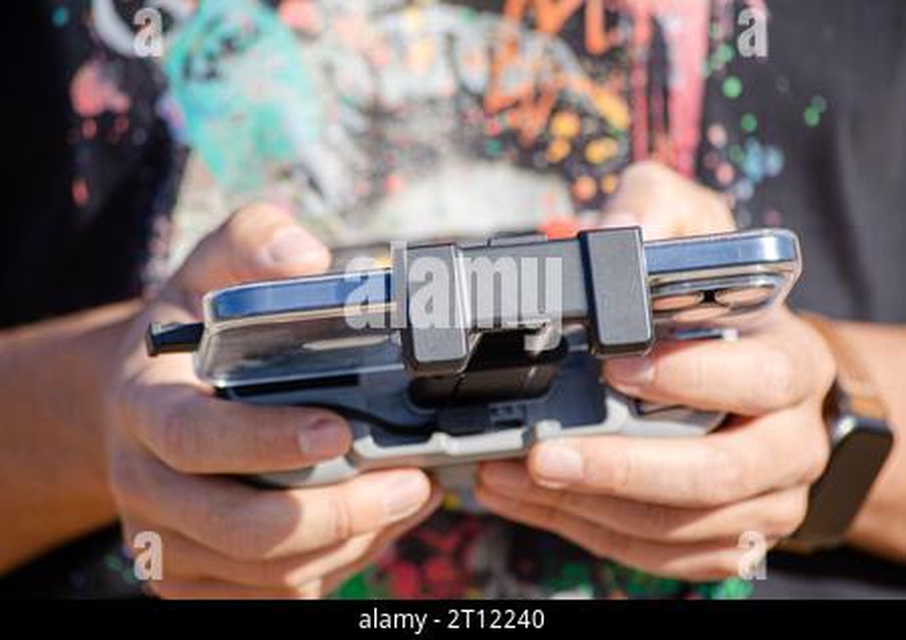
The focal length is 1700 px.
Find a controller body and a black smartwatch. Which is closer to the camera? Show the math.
Controller body: at (468, 425), depth: about 43.5 cm
Black smartwatch: at (848, 449), depth: about 48.8 cm
Compare the depths: 43.5 < 48.8
Closer to the camera: controller body
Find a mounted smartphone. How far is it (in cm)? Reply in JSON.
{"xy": [500, 363], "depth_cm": 41.8}
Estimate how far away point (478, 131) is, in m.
0.529
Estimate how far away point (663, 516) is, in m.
0.466
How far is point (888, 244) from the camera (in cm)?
57.0
